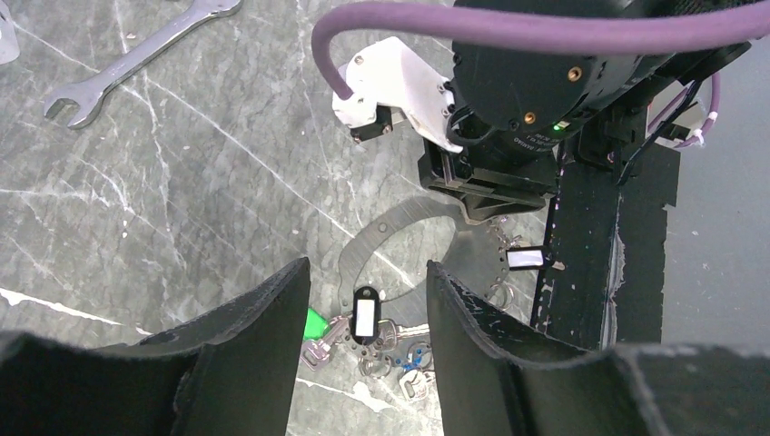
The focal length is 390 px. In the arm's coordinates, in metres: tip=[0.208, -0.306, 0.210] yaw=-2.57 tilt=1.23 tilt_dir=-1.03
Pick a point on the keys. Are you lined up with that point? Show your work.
Keys: at (363, 331)
Spot straight below the gripper: (356, 318)
Offset right in the image ≈ 0.007 m
Offset up in the image ≈ -0.012 m
Image right, in the arm's axes = (cos(yaw), sin(yaw)) = (cos(-2.57), sin(-2.57)) = (-0.841, -0.541)
Image up, in the arm's axes = (-sin(yaw), cos(yaw)) = (0.541, -0.841)
Move = offset right × image right + offset up × image up = 0.007 × (-0.841, -0.541) + (-0.012) × (0.541, -0.841) = (-0.012, 0.006) m
Target = tip + move = (0.208, -0.306) + (-0.012, 0.006) = (0.196, -0.300) m
Length of the move = √((-0.012)² + 0.006²) = 0.013 m
Lined up (within 0.02 m)? 0.013 < 0.02, so yes
